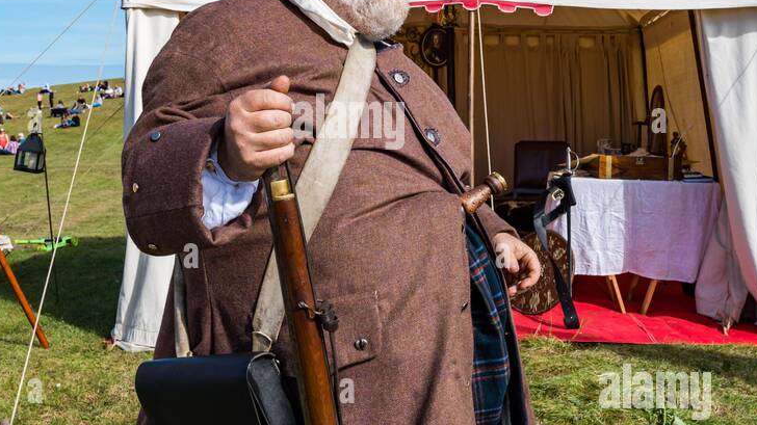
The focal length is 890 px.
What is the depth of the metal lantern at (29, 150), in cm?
631.6
